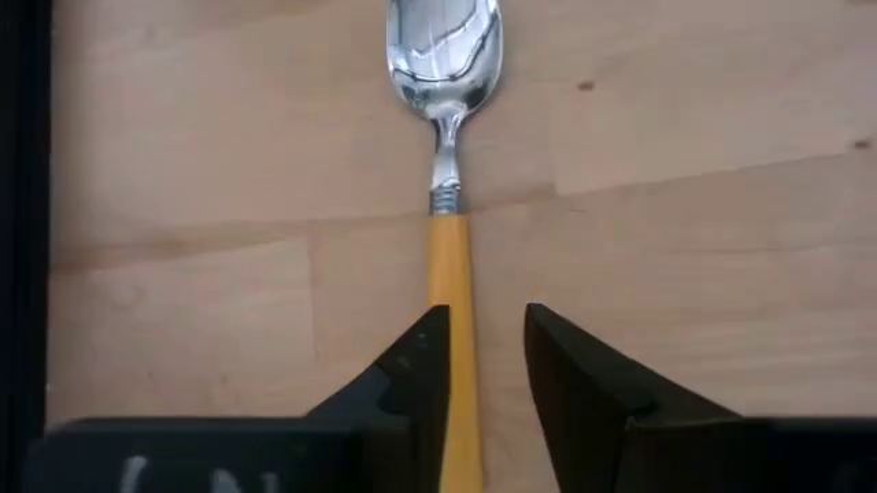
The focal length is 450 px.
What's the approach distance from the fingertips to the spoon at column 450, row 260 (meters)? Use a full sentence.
The spoon at column 450, row 260 lies ahead of the gripper tips, along the gripper axis, by 0.021 meters.
